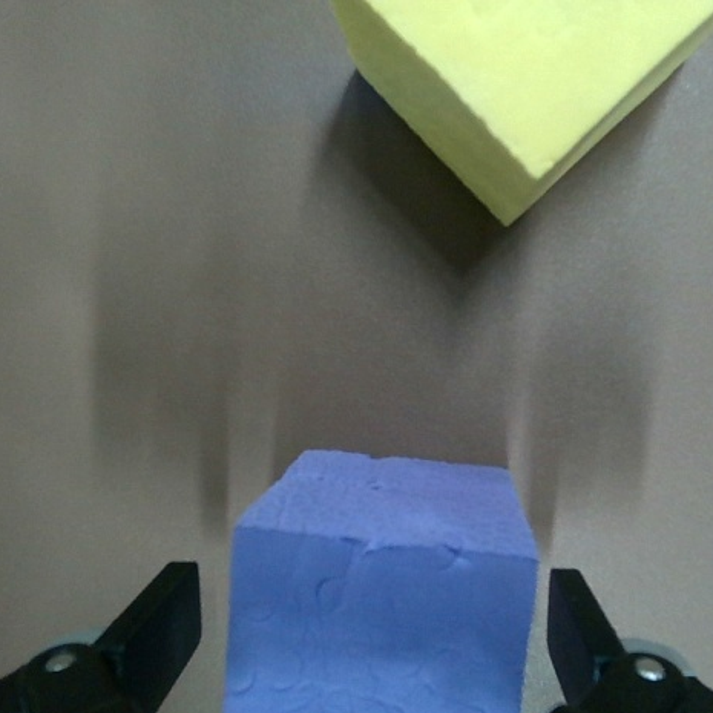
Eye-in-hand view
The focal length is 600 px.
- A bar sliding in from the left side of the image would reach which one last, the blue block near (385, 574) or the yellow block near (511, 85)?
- The yellow block.
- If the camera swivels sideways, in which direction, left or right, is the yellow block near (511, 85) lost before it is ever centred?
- Left.
